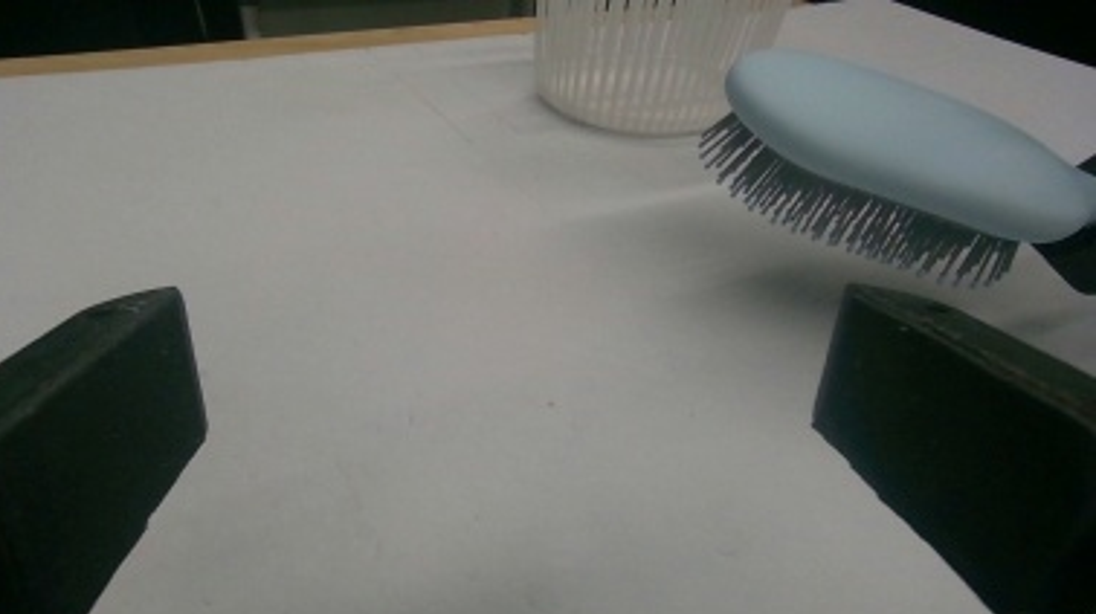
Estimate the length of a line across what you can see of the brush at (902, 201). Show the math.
Actual size ≈ 5.9 cm
Edges: (882, 261), (938, 94)
Size in the image = sqrt((938 - 882)^2 + (261 - 94)^2) = 176 px
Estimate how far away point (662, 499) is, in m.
0.17
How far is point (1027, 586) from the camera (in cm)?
6.1
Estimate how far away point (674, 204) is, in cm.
28.7
